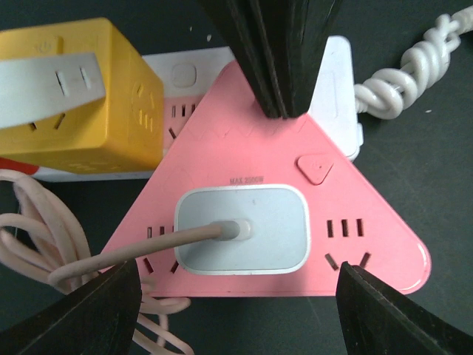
<question>In a nearest-first ordering of the white plug @ (244, 229) and the yellow cube socket @ (128, 132) by distance from the camera, would placing the yellow cube socket @ (128, 132) second be wrong or correct?</question>
<answer>correct</answer>
<question>If the robot's leftward approach in the camera view was meant to end in line with the yellow cube socket @ (128, 132), which error did it make, overshot or stopped short?</question>
<answer>stopped short</answer>
<question>If the long white power strip @ (335, 81) is nudged a bit to the left in the camera view, does the horizontal gap between it and the yellow cube socket @ (128, 132) shrink?</question>
<answer>yes</answer>
<question>In a left-right mirrored copy of the photo, which side of the white plug @ (244, 229) is the long white power strip @ (335, 81) on, right or left?</question>
<answer>left</answer>
<question>Considering only the pink triangular socket block @ (314, 214) and the white plug @ (244, 229), is the white plug @ (244, 229) in the foreground or the background?</question>
<answer>the foreground</answer>
<question>Turning the picture 90 degrees clockwise into portrait, which half would hold the pink triangular socket block @ (314, 214), the top or bottom?</question>
<answer>bottom</answer>
